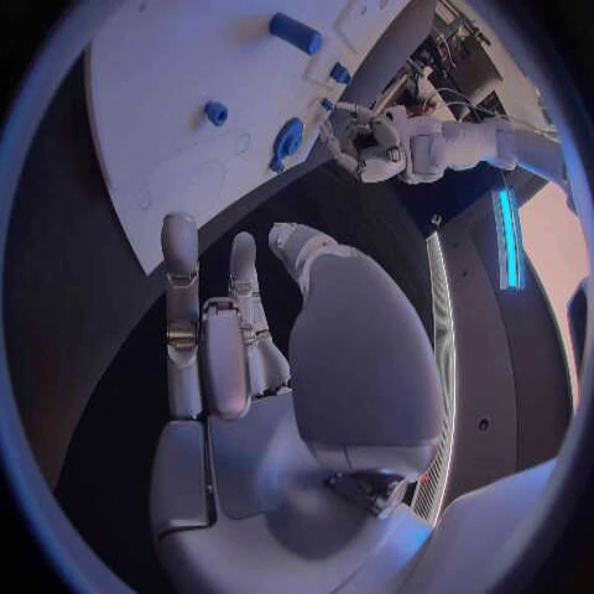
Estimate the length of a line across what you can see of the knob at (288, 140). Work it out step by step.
Real span ~ 7.9 cm
Edge pixels: (273, 171), (299, 119)
Span in pixels = sqrt((299 - 273)**2 + (171 - 119)**2) = 58 px
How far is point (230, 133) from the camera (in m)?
0.125
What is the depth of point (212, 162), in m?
0.135
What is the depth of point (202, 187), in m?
0.148
